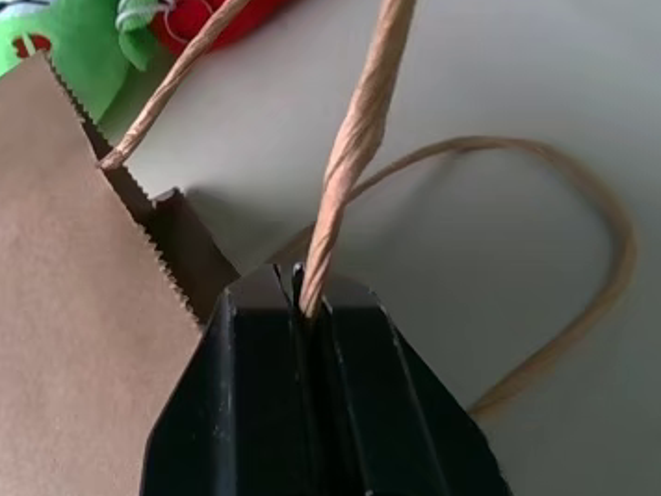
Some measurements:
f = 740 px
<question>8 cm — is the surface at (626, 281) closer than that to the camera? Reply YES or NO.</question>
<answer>NO</answer>
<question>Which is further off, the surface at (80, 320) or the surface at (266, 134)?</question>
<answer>the surface at (266, 134)</answer>
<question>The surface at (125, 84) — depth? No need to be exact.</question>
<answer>~27 cm</answer>
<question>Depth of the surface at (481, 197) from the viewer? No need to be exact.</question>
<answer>~20 cm</answer>
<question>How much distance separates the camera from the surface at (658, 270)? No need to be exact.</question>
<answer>~17 cm</answer>
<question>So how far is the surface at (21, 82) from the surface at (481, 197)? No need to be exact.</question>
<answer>~12 cm</answer>
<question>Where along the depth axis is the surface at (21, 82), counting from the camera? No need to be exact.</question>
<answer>~15 cm</answer>
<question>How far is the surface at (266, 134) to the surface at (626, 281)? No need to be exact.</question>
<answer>~11 cm</answer>
